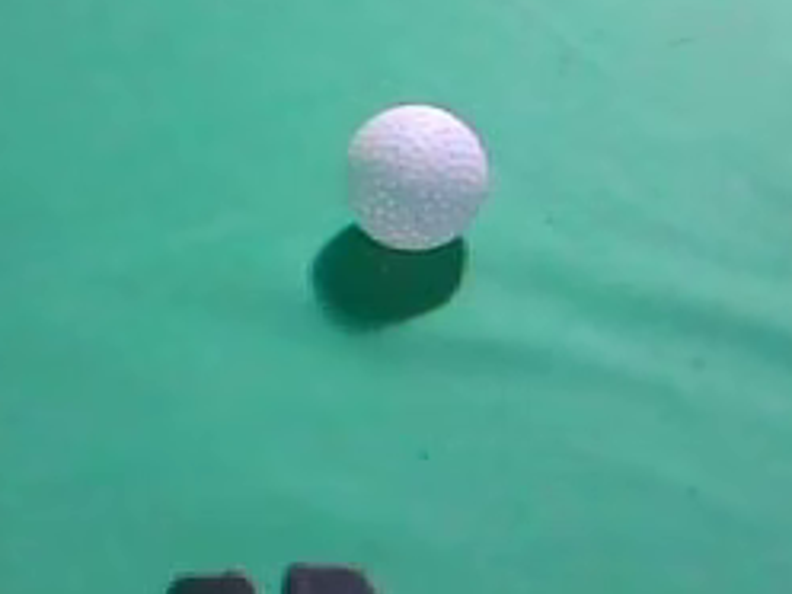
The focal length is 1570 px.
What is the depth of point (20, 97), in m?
0.513
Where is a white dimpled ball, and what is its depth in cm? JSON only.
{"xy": [419, 158], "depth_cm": 41.7}
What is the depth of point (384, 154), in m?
0.419
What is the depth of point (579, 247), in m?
0.443
